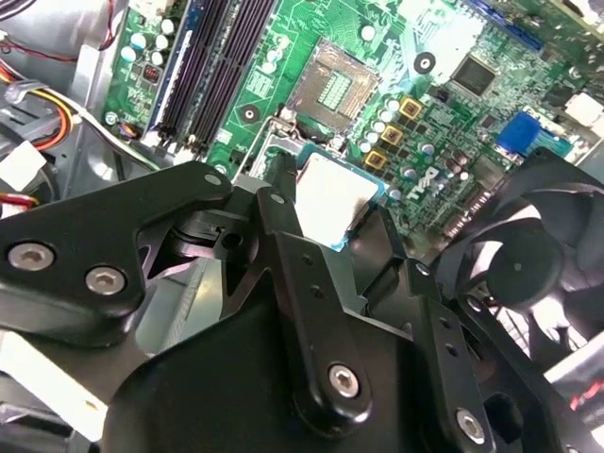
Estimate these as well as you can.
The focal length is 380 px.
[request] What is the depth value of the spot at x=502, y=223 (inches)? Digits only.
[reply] 7.9
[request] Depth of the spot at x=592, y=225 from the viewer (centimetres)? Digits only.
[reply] 14.8
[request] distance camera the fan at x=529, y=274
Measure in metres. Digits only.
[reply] 0.158
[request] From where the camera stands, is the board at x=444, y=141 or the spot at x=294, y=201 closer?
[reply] spot at x=294, y=201
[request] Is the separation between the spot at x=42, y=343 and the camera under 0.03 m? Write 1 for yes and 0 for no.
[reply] 0
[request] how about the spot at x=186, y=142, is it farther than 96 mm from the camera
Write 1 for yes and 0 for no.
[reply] 1
